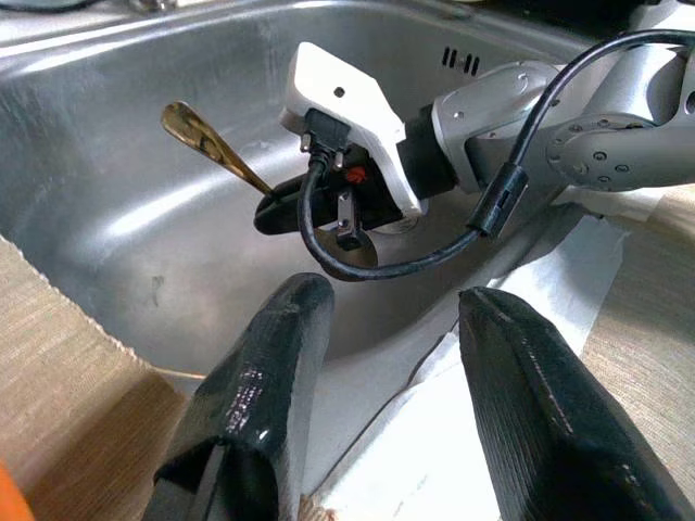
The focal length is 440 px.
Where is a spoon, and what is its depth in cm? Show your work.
Position in the image: (212, 142)
Opposite edges: (165, 108), (270, 192)
Span in the image = √((270 - 165)² + (192 - 108)²) = 134 px
Actual span ≈ 8.2 cm
Distance from the camera = focal length × actual span / span in the image = 440 × 8.2 / 134 = 26.9 cm
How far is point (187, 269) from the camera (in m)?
0.42
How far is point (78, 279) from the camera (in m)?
0.36
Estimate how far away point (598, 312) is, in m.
0.18
